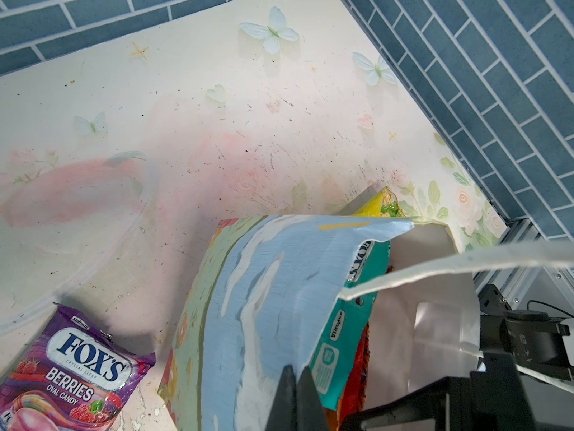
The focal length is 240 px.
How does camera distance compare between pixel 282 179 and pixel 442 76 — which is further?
pixel 442 76

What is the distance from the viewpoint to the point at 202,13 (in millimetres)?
473

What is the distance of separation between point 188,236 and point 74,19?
1.139ft

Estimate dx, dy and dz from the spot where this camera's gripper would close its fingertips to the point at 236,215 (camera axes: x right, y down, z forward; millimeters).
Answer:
(-83, -54, 296)

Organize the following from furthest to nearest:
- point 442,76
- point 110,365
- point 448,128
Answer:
1. point 448,128
2. point 442,76
3. point 110,365

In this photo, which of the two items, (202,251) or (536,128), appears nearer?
(202,251)

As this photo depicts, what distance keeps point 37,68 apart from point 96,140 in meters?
0.127

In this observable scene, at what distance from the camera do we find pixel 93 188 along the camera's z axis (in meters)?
0.351

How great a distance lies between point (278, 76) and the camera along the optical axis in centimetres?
47.7

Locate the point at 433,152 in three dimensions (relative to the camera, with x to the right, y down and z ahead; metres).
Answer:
(0.325, -0.128, 0.530)

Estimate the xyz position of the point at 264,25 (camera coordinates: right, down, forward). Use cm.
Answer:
(-4.2, -34.9, 50.1)

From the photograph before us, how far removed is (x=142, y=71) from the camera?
41.5cm

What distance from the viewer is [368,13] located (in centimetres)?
60.7

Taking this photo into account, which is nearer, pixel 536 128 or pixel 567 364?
pixel 567 364

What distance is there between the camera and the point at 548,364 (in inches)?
11.86

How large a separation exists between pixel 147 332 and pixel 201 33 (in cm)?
47.4

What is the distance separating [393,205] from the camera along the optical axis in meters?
0.428

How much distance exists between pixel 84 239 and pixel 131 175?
3.98 inches

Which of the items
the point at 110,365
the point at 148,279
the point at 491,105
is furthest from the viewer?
the point at 491,105

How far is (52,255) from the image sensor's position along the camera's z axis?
0.318 m

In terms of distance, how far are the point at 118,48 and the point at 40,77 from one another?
115mm

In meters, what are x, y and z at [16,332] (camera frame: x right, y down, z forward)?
(-0.320, 0.130, 0.289)

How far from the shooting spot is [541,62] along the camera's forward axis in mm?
425

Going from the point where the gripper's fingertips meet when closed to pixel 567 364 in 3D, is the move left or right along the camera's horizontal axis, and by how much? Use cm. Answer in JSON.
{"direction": "right", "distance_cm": 36.7}

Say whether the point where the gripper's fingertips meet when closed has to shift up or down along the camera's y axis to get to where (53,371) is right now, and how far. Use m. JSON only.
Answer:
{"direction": "down", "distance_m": 0.106}

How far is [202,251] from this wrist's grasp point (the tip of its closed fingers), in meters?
0.298

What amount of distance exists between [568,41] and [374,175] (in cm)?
35.0
